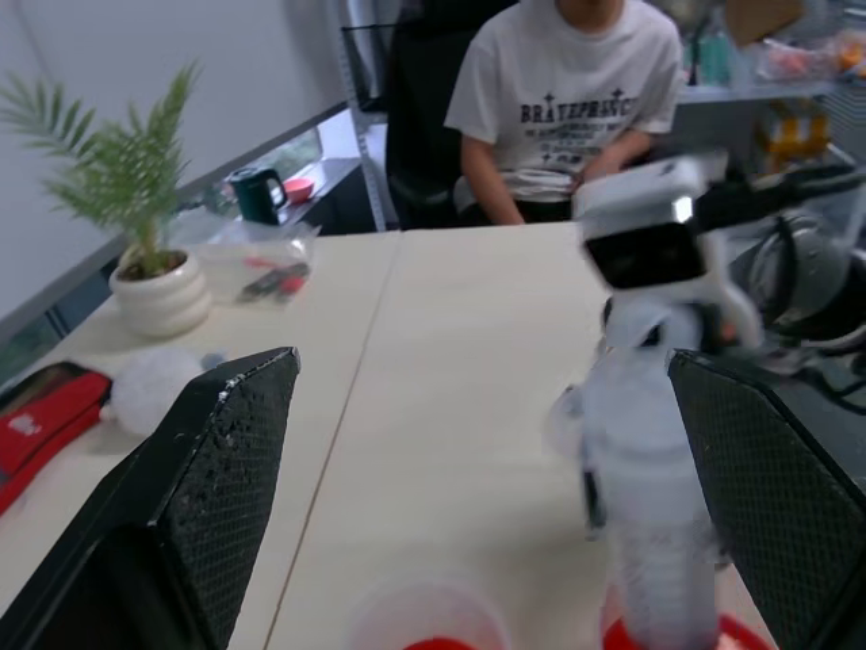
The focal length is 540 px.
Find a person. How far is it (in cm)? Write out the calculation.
Pixel: (568, 110)
Endpoints: (447, 113), (674, 113)
Apparent size = 674 - 447 = 227 px
Actual size ≈ 52.8 cm
Distance = focal length · actual size / apparent size = 540 · 52.8 / 227 = 125.6 cm
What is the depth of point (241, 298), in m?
0.656
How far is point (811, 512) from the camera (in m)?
0.064
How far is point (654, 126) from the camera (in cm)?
123.7
